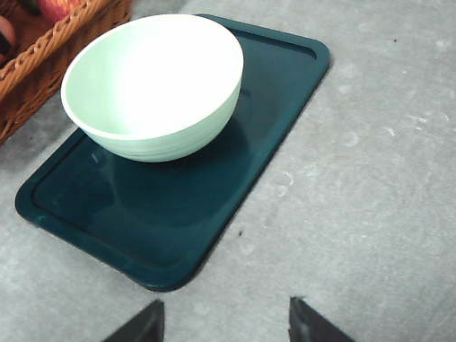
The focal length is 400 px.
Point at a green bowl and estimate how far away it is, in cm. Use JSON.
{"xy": [150, 90], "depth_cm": 34.6}
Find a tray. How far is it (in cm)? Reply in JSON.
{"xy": [150, 219], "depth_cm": 29.8}
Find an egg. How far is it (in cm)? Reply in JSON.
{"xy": [4, 26], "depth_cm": 39.2}
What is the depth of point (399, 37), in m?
0.372
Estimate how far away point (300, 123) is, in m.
0.333
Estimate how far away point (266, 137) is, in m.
0.320
